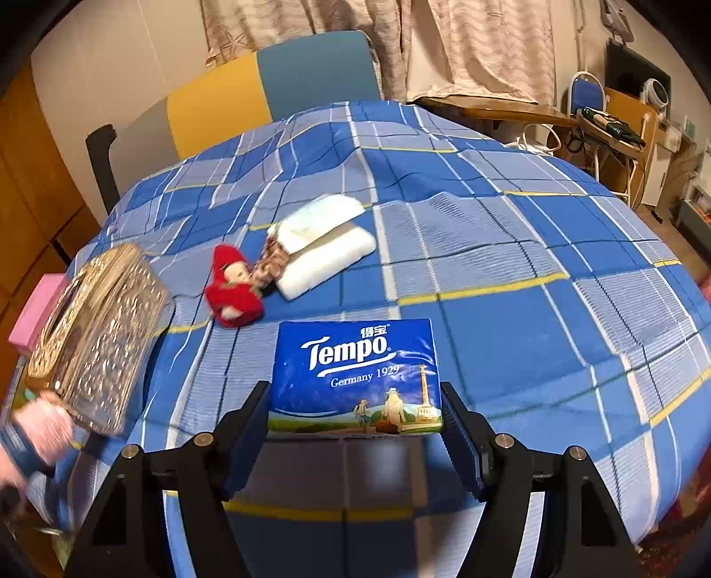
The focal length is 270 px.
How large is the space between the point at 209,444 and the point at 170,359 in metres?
0.193

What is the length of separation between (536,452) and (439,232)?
231 millimetres

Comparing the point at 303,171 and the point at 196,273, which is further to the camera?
the point at 303,171

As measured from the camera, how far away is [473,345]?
17.5cm

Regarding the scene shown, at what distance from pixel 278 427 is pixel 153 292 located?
221mm

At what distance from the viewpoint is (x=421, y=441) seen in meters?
0.141

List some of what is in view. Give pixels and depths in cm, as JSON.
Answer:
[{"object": "brown scrunchie", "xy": [267, 266], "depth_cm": 22.7}, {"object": "blue checked bedspread", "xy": [510, 249], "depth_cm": 22.6}, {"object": "pale packet", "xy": [317, 217], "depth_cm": 23.7}, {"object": "blue Tempo tissue pack", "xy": [355, 377], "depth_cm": 10.8}, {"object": "folded white towel", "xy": [329, 262], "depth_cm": 24.1}]

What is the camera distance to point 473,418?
0.281ft

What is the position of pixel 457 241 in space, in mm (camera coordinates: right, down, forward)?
(102, -66, 245)

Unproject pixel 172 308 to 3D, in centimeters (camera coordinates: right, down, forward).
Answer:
(-20.2, -0.2, 25.9)

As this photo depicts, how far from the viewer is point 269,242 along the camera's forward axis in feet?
0.826

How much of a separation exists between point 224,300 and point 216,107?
899 mm

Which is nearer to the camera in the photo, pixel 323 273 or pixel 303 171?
pixel 323 273

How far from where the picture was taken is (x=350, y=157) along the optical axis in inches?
15.53

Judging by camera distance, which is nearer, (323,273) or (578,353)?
(578,353)

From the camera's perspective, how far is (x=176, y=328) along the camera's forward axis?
24.2 cm

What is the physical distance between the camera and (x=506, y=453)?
0.215 feet

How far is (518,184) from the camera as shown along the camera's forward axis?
30.4 cm
